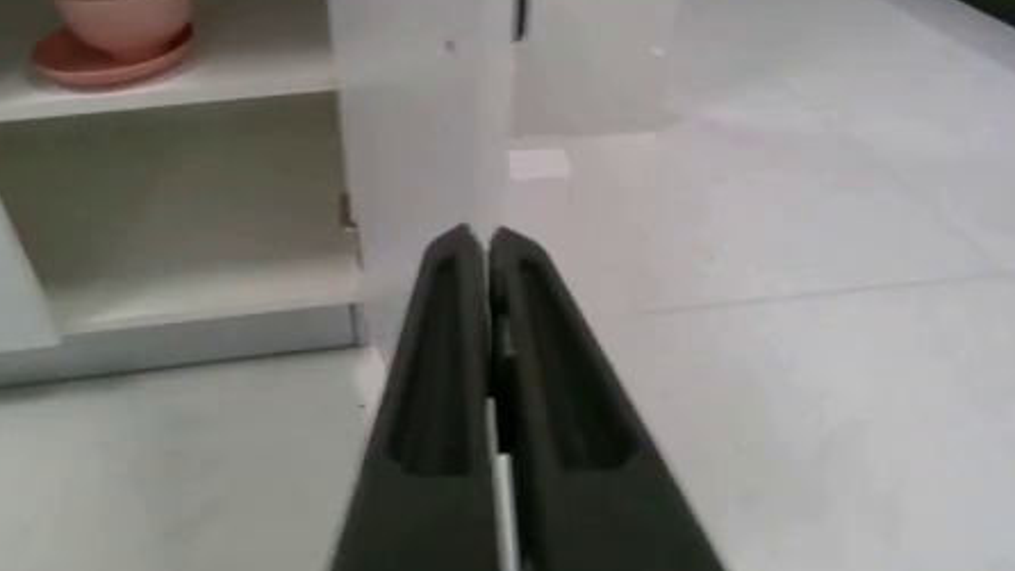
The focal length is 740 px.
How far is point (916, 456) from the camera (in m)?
0.847
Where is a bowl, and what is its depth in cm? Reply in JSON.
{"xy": [126, 3], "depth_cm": 69.0}
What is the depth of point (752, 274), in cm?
106.7
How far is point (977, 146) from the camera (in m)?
1.285
